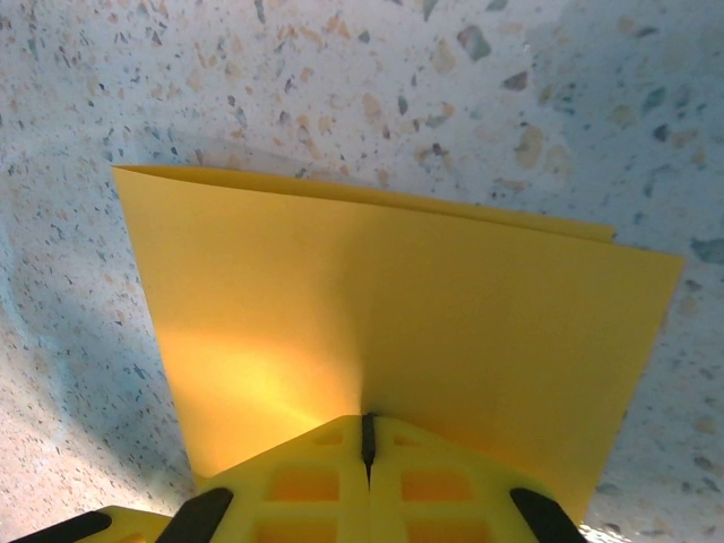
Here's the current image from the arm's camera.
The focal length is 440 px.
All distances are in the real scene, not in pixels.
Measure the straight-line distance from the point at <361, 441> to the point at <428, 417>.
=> around 1.5 cm
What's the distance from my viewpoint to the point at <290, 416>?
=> around 10.3 cm
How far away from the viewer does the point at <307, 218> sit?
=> around 7.9 cm
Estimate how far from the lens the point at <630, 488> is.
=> around 7.1 cm
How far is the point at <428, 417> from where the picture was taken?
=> around 8.4 cm
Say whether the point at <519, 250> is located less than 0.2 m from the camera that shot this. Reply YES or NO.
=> YES
